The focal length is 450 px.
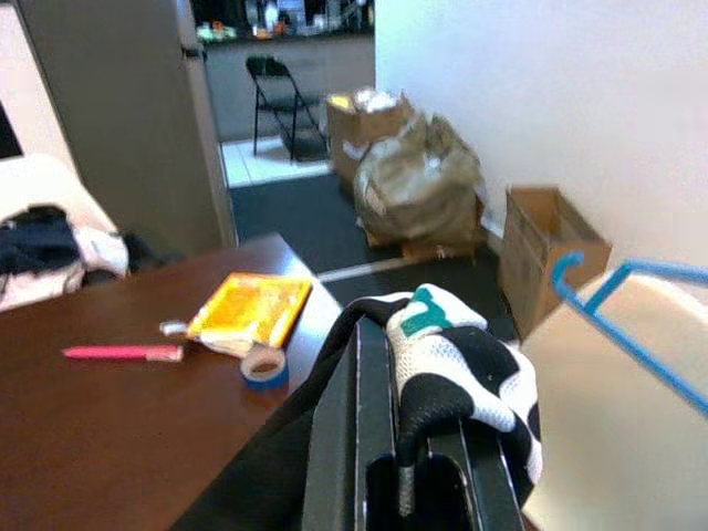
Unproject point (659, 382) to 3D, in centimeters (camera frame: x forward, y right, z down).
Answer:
(44.8, 30.5, 11.9)

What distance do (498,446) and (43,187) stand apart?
1.218 m

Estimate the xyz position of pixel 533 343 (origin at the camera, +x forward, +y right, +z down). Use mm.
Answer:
(641, 255, 115)

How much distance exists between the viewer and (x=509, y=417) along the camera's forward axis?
7.3cm

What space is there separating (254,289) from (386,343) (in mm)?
546

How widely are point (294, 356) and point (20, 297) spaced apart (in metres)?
0.629

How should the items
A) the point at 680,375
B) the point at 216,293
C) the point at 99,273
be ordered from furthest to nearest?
the point at 99,273 → the point at 216,293 → the point at 680,375

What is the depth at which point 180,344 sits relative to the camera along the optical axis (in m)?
0.538

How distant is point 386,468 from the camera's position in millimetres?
65

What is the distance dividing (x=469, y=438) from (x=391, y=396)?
1.4 centimetres

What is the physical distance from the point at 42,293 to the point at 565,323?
34.65 inches

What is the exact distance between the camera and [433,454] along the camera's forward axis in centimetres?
6.5

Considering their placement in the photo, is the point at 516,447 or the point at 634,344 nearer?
the point at 516,447

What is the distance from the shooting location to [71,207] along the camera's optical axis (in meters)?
1.052

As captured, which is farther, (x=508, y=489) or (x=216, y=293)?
(x=216, y=293)

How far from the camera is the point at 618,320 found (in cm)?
50.9

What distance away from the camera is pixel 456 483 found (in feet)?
0.208

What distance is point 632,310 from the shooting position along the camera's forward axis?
0.497 meters

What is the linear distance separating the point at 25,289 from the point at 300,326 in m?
0.613

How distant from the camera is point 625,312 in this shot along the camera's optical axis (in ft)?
1.651

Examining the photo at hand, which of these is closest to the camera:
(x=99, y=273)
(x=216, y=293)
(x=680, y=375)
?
(x=680, y=375)

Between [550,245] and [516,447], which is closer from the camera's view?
[516,447]

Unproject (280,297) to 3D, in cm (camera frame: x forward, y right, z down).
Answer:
(59.5, -9.6, 4.5)
